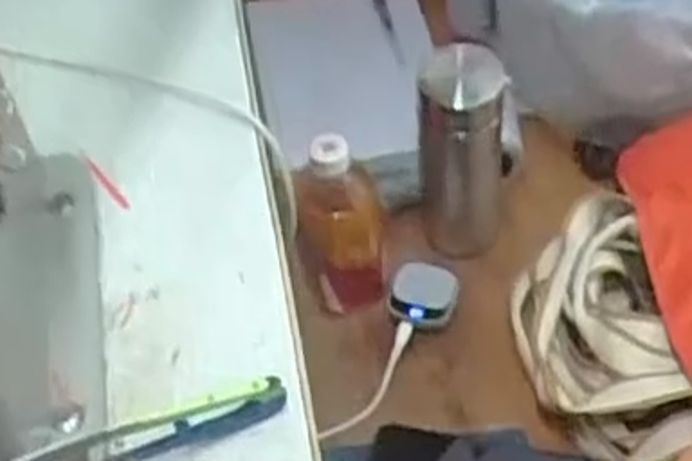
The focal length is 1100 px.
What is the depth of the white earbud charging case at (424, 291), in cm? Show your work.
Endpoints: (389, 295), (458, 295)
Actual span ≈ 6.1 cm
Span in pixels = 458 − 389 = 69 px
Depth = focal length × actual span / span in pixels = 1100 × 6.1 / 69 = 97.2 cm
